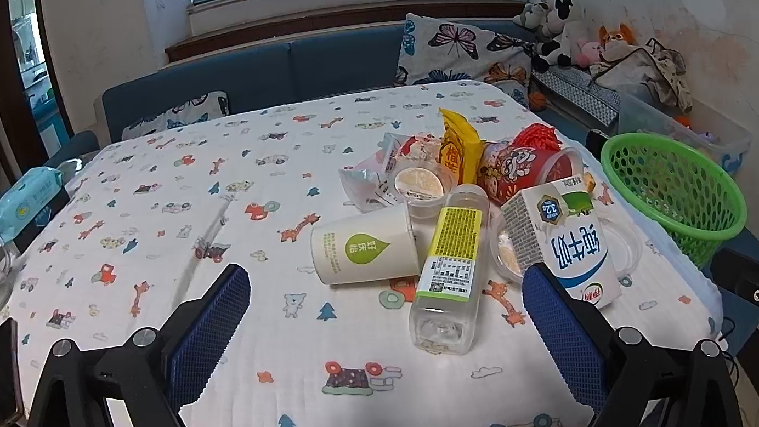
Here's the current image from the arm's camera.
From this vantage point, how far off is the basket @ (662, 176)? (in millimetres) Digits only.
458
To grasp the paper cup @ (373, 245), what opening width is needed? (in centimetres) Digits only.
5.4
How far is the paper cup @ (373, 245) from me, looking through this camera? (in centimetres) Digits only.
25.3
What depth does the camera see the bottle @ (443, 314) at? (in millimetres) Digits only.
203
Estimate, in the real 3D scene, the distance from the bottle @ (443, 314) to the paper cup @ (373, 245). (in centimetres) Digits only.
7.8
